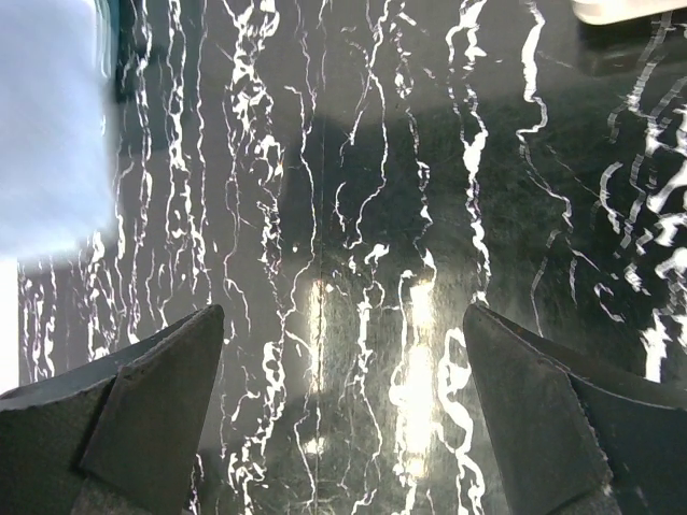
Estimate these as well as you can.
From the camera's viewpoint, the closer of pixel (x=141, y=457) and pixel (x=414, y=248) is pixel (x=141, y=457).
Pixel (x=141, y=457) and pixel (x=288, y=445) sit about 31.6 centimeters from each other.
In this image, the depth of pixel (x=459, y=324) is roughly 29.6 centimeters.
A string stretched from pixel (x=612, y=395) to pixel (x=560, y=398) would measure 1.4 centimeters.
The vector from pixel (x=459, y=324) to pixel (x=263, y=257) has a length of 19.0 centimeters.
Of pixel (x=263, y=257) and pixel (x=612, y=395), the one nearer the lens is pixel (x=612, y=395).
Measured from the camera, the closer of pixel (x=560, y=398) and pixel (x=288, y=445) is pixel (x=560, y=398).
